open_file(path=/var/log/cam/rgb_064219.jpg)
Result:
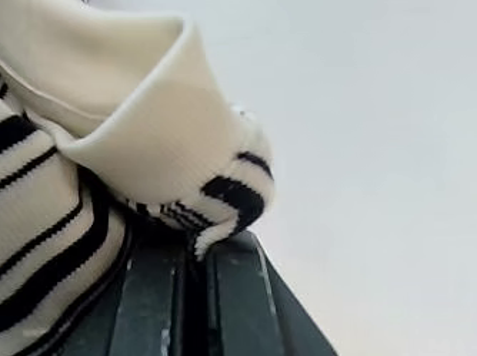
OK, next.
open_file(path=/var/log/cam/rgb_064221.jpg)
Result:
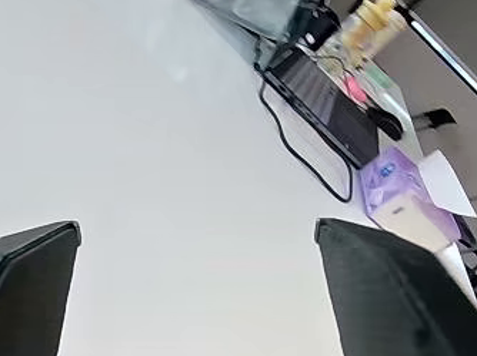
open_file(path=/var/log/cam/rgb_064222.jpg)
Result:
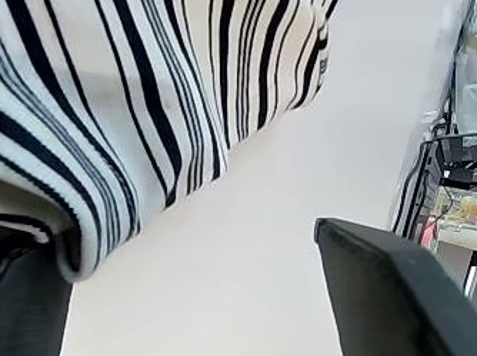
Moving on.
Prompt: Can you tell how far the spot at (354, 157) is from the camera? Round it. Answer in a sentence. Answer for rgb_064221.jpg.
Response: The camera is 26 inches from the spot at (354, 157).

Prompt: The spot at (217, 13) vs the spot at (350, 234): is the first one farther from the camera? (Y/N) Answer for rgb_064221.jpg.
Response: Y

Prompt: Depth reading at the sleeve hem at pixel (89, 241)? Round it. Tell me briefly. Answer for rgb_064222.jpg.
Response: About 3 inches.

